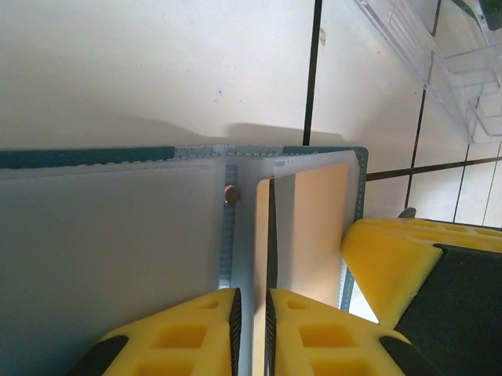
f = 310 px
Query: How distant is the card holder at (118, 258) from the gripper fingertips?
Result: 4.4 centimetres.
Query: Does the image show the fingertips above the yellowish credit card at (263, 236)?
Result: No.
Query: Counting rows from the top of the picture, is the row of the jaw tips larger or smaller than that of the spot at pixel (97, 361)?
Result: Smaller.
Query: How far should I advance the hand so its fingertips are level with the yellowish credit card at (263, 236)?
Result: 0.9 centimetres.
